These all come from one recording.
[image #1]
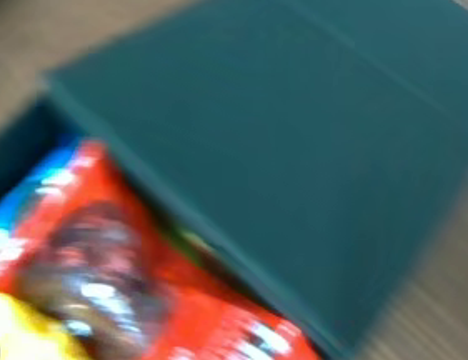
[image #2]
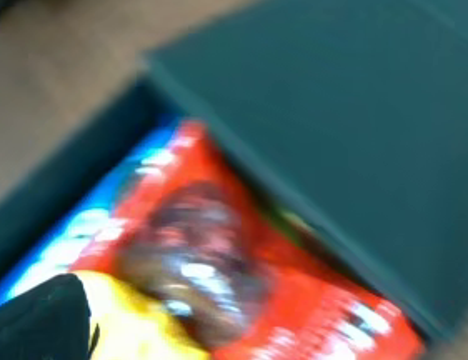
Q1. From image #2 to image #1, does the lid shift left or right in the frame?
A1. Left.

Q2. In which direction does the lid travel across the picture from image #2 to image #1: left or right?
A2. Left.

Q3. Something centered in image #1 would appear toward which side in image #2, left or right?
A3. Right.

